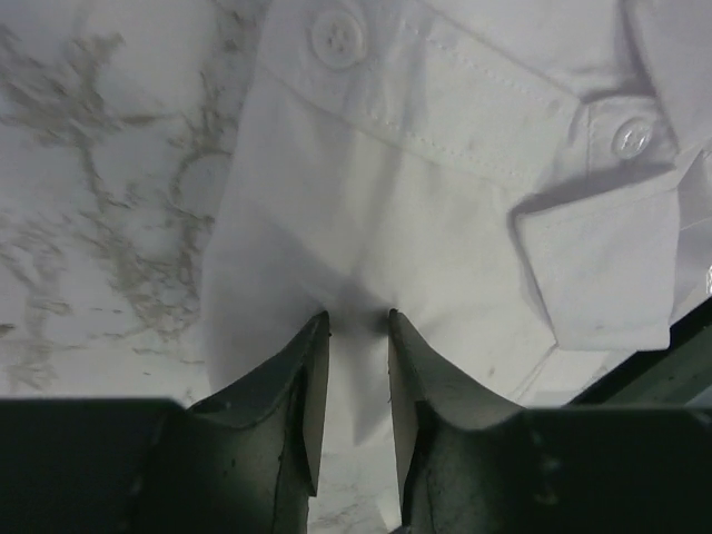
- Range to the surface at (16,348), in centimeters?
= 13.9
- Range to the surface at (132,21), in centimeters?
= 10.3
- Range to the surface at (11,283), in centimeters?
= 12.7
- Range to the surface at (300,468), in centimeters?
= 8.4
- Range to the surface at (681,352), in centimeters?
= 34.0
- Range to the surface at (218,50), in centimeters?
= 11.2
